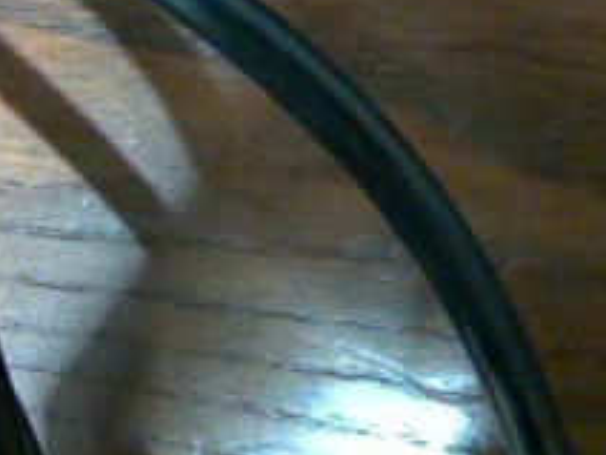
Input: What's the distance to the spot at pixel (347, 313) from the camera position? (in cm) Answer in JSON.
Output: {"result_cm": 8.6}
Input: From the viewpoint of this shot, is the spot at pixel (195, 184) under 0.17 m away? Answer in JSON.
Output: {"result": true}
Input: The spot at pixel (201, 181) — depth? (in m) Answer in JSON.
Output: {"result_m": 0.086}
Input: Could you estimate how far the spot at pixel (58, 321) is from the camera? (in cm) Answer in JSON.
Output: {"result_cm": 9.4}
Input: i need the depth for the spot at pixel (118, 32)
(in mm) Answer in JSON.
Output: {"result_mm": 83}
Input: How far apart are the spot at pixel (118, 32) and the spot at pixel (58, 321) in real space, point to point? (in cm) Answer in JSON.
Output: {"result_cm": 3.1}
